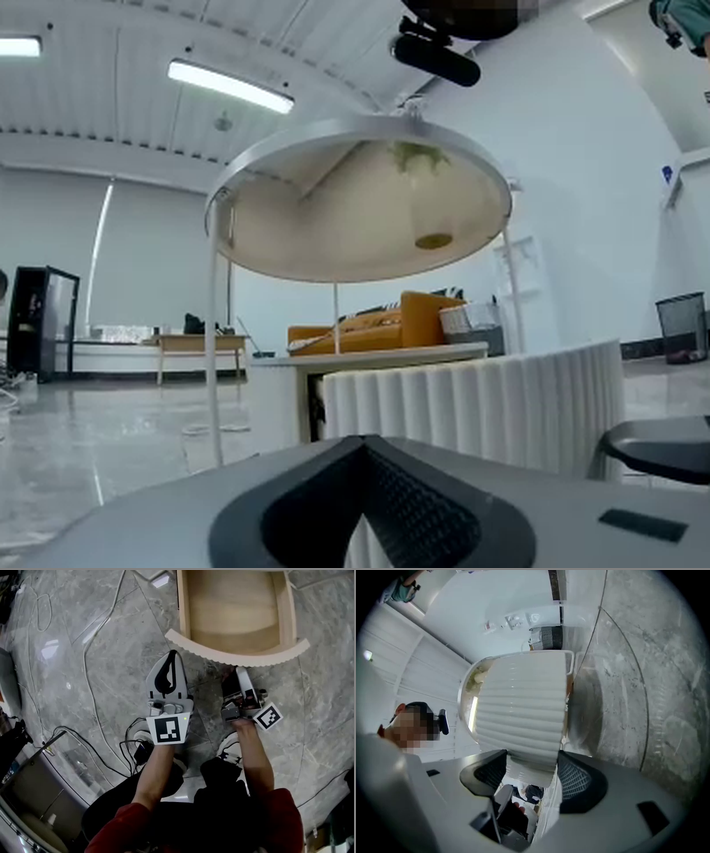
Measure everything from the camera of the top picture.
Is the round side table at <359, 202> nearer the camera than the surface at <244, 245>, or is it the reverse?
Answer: The round side table at <359, 202>
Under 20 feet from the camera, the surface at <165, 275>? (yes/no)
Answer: Yes
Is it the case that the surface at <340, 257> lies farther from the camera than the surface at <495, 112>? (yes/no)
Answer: No
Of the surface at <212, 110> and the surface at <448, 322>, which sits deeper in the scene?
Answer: The surface at <212, 110>
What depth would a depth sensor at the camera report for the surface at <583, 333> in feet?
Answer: Roughly 4.2 feet
